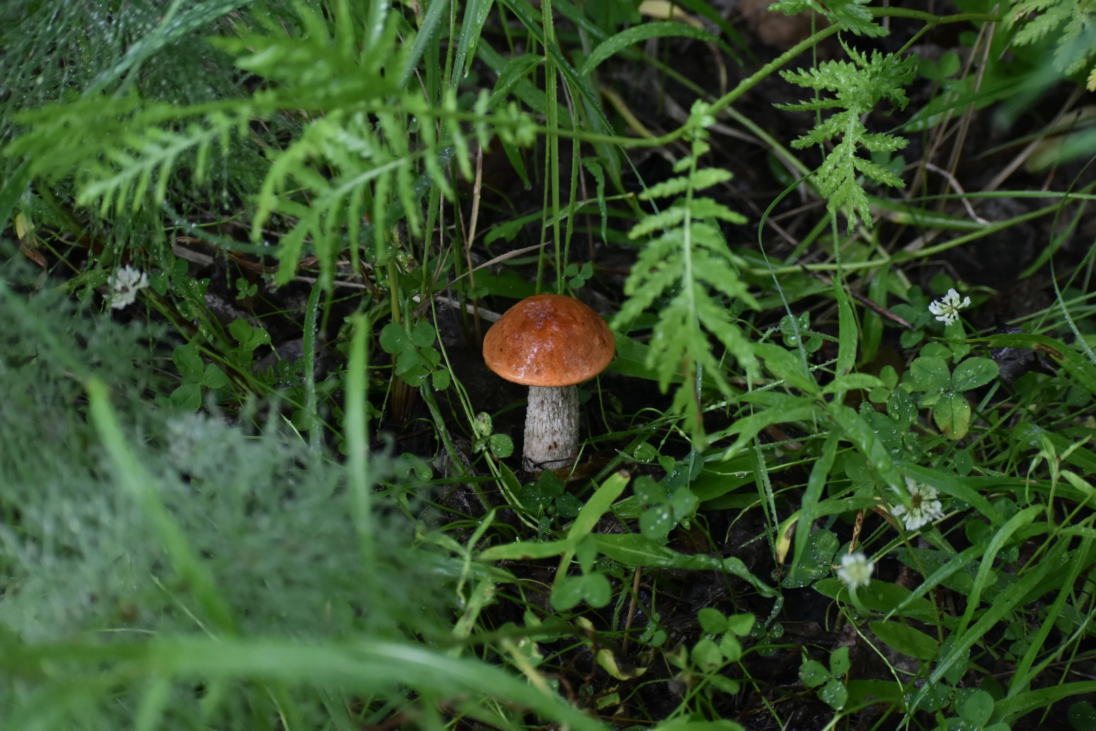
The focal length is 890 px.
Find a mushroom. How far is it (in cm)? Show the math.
Pixel: (549, 369)
Opposite edges: (549, 295), (551, 468)
Size in the image = √((551 - 549)² + (468 - 295)²) = 173 px
True size ≈ 8.0 cm
Depth = focal length × true size / size in the image = 890 × 8.0 / 173 = 41.2 cm
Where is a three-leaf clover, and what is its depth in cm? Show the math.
Pixel: (949, 389)
Opposite edges: (946, 362), (947, 436)
Size in the image = √((947 - 946)² + (436 - 362)²) = 74 px
True size ≈ 3.6 cm
Depth = focal length × true size / size in the image = 890 × 3.6 / 74 = 43.3 cm
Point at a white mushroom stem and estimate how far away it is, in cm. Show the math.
Pixel: (551, 428)
Opposite edges: (544, 469), (557, 387)
Size in the image = √((557 - 544)² + (469 - 387)²) = 83 px
True size ≈ 4.3 cm
Depth = focal length × true size / size in the image = 890 × 4.3 / 83 = 46.1 cm
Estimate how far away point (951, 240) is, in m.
0.582
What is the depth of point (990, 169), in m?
0.630
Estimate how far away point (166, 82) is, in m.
0.361
